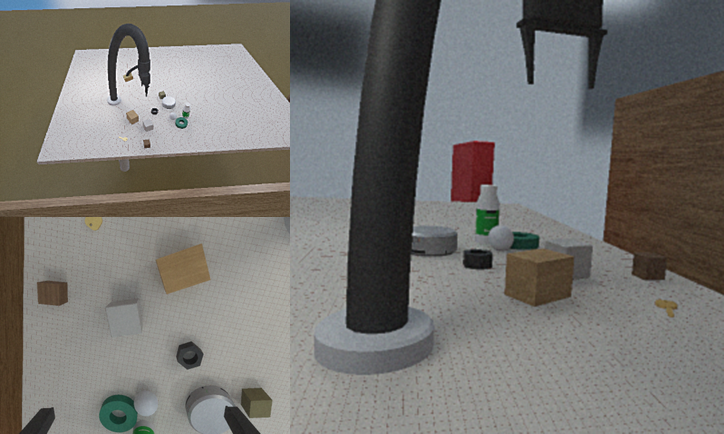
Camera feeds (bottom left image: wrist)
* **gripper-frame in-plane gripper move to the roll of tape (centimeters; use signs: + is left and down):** 4.5, 22.5
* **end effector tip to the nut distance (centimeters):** 26.4
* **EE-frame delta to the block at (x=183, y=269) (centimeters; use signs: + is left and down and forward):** -5.7, -5.6, 19.6
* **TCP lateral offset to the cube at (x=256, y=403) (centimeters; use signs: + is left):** -19.1
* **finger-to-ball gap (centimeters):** 26.0
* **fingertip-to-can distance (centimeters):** 29.0
